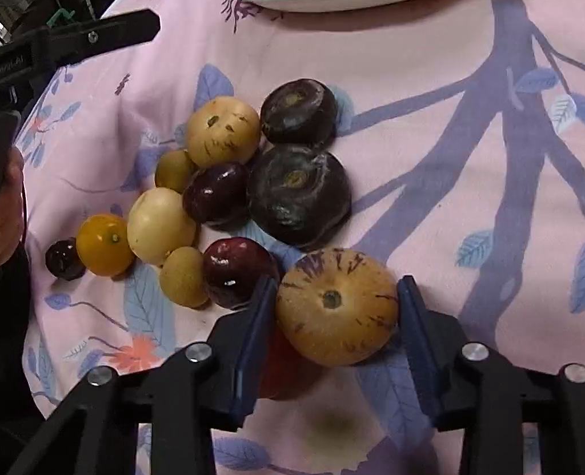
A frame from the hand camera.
Can you tell me whether pixel (412, 71) or pixel (73, 286) is closer to the camera?
Pixel (412, 71).
Could you estimate how far pixel (497, 27) is from the camera?
Approx. 5.9 in.
Of pixel (386, 366) and pixel (80, 266), which has the smaller depth?
Pixel (386, 366).
